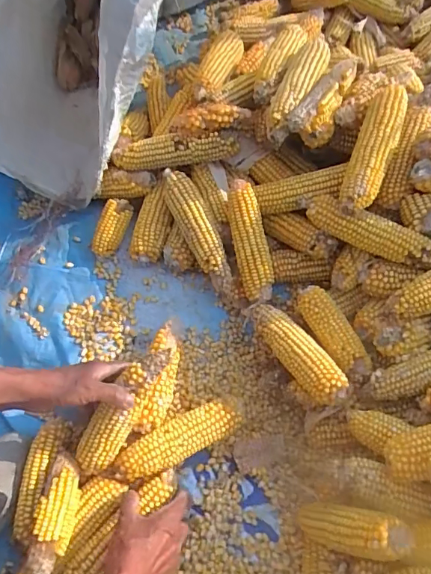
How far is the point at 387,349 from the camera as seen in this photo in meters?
0.528

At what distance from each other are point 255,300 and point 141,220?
0.202m

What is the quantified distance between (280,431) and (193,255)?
261 mm

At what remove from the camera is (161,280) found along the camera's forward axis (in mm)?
660

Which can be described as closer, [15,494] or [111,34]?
[111,34]

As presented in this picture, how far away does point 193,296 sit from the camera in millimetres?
656

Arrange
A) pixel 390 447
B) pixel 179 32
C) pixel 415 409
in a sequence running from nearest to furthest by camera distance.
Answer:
pixel 390 447, pixel 415 409, pixel 179 32

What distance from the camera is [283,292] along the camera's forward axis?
658 millimetres

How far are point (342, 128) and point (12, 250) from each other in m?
0.494

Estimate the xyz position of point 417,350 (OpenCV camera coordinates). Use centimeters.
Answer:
(22.9, 7.2, 52.4)

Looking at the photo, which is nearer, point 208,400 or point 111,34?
point 111,34

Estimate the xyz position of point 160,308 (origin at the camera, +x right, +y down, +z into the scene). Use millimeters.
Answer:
(-77, 30, 650)

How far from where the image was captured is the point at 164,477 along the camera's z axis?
1.775 ft

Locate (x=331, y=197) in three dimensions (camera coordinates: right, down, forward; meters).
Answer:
(0.144, -0.111, 0.575)

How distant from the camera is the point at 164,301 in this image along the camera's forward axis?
0.653 metres

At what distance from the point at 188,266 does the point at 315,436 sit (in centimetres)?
28.0

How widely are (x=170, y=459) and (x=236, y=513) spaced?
10.5 centimetres

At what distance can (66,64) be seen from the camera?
818mm

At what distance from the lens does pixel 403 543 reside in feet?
1.423

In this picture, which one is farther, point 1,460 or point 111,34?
point 1,460

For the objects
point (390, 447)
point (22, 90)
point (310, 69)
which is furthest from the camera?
point (22, 90)

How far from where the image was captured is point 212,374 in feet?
2.049

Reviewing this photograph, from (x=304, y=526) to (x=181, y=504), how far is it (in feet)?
0.449
